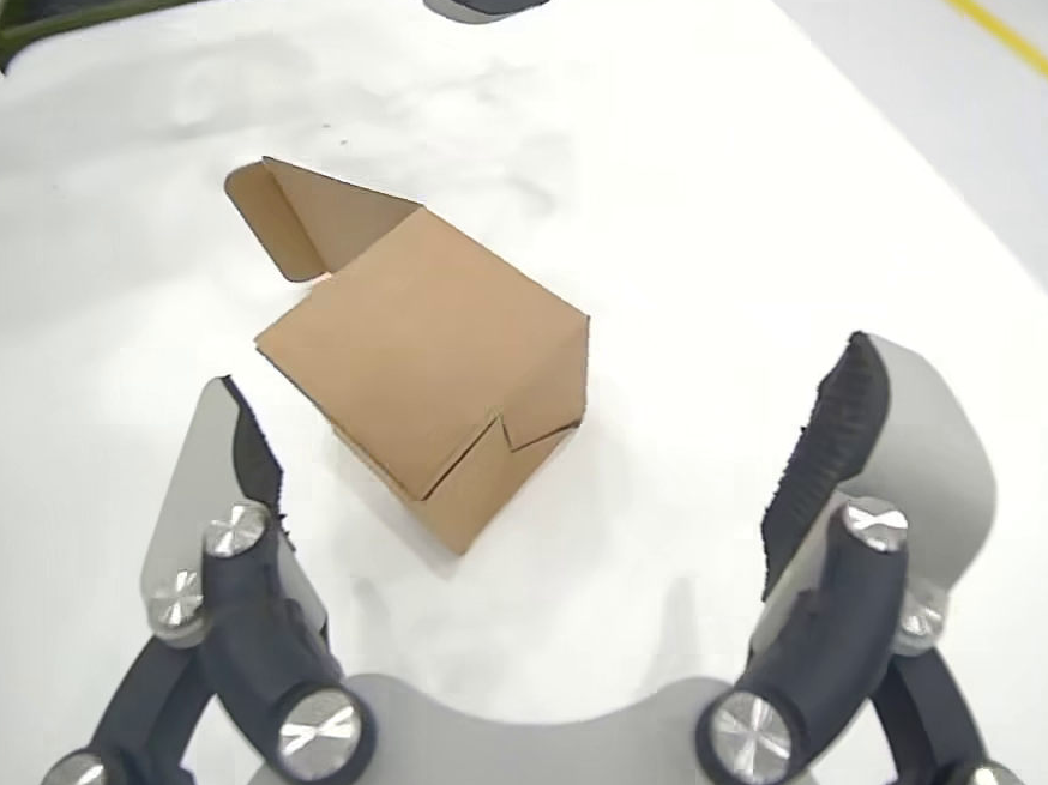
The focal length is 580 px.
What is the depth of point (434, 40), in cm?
42.6
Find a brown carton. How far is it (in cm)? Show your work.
Pixel: (450, 368)
Endpoints: (314, 400), (462, 233)
Apparent span = sqrt((462 - 314)**2 + (400 - 233)**2) = 223 px
Actual span ~ 7.7 cm
Depth = focal length * actual span / apparent span = 580 * 7.7 / 223 = 20.0 cm
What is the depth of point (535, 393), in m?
0.195
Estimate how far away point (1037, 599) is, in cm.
21.5
